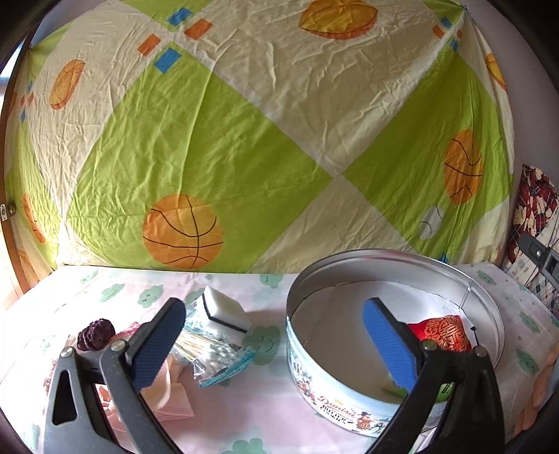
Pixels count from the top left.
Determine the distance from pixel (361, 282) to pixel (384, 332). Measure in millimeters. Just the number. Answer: 265
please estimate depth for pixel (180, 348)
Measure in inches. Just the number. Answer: 7.5
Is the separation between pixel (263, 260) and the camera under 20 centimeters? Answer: no
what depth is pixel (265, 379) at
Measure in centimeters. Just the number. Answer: 18.2
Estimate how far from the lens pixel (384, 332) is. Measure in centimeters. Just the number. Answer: 8.3
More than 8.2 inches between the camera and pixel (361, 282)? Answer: yes
